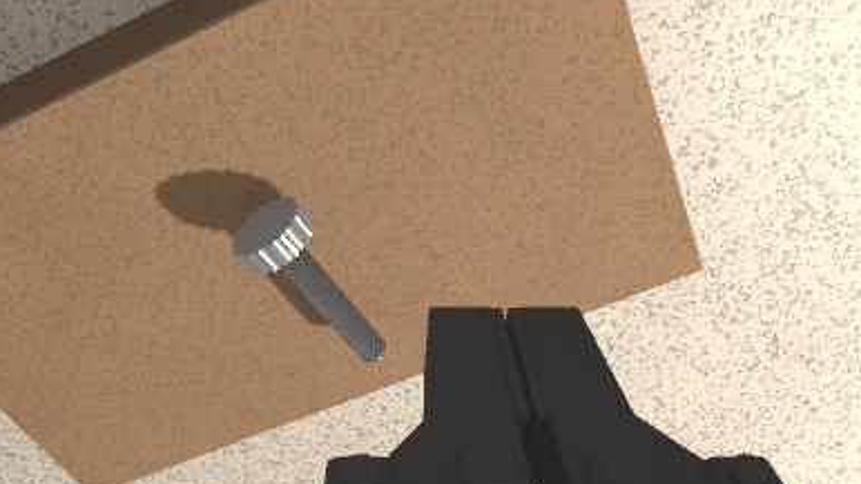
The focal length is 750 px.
[request] If the end effector should aim straight at the box at (329, 94), what in-plane move is needed?
[reply] Translate 2.7 centimetres to the left and 0.8 centimetres up.
[request] How far should I advance the hand so its fingertips are level with the bolt at (282, 244)?
[reply] About 5.1 centimetres.
[request] can u tell if the bolt at (282, 244) is left or right of gripper
[reply] Hmm, left.
